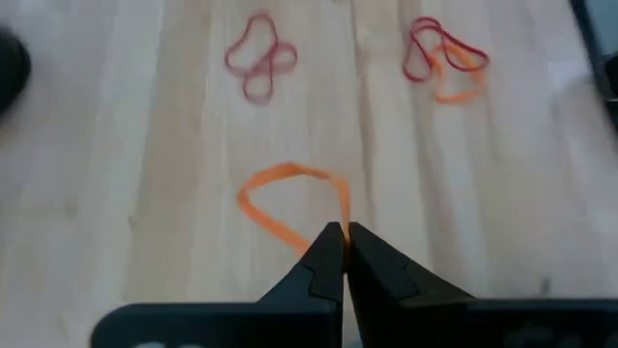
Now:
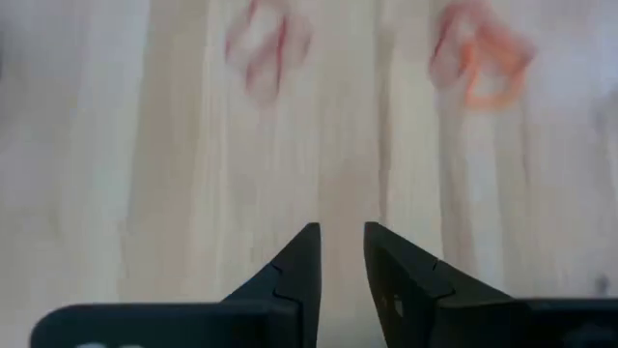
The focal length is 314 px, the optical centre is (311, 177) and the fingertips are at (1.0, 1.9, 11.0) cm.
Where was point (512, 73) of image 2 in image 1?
[474, 76]
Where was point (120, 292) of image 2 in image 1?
[126, 290]
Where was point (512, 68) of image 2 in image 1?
[473, 71]
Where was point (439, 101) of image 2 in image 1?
[413, 100]
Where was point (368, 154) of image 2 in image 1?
[352, 148]
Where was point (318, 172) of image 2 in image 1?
[309, 166]
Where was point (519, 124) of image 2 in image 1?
[485, 118]
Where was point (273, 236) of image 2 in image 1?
[270, 229]
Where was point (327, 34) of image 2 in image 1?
[312, 48]
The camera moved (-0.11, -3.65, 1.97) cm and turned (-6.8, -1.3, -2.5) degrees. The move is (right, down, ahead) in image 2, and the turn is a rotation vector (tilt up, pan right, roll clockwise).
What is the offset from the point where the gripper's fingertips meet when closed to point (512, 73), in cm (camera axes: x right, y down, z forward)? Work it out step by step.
Same point in image 1: (474, 76)
Lens distortion: small
With the camera's turn undone = (474, 76) rotated by (6.8, 1.3, 2.5) degrees = (496, 39)
Shift in y = 39 - 73 = -34 px
Pixels from centre = 39 - 177 = -138 px
Depth = (focal length · move down - pixels from centre · move ahead) / shift = (314 · (-3.65) - (-138) · 1.97) / (-34) = (-1146.1 - (-271.86)) / (-34) = -874.24 / (-34) = 25.7 cm
Right of the camera ≈ 16.6 cm
Down from the camera ≈ -8.6 cm
Offset = (right, down, depth) - fingertips = (16.6, -8.6, 25.7) - (1.0, 1.9, 11.0) = (15.6, -10.5, 14.7) cm
Would closing now pinch that exact spot? no
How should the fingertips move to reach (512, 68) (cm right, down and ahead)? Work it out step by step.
Same point in image 1: (473, 71)
Lens distortion: small
With the camera's turn undone = (473, 71) rotated by (6.8, 1.3, 2.5) degrees = (496, 34)
Shift in y = 34 - 68 = -34 px
Pixels from centre = 34 - 177 = -143 px
Depth = (focal length · move down - pixels from centre · move ahead) / shift = (314 · (-3.65) - (-143) · 1.97) / (-34) = (-1146.1 - (-281.71)) / (-34) = -864.39 / (-34) = 25.4 cm
Right of the camera ≈ 16.4 cm
Down from the camera ≈ -9.0 cm
Offset = (right, down, depth) - fingertips = (16.4, -9.0, 25.4) - (1.0, 1.9, 11.0) = (15.4, -10.9, 14.4) cm
Would closing now pinch that exact spot? no
